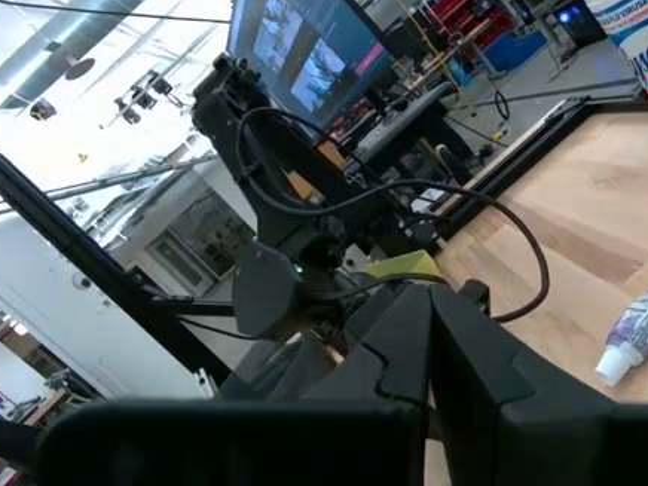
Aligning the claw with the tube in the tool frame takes 16.6 cm to the right and 12.2 cm down.
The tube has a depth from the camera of 32.3 cm.
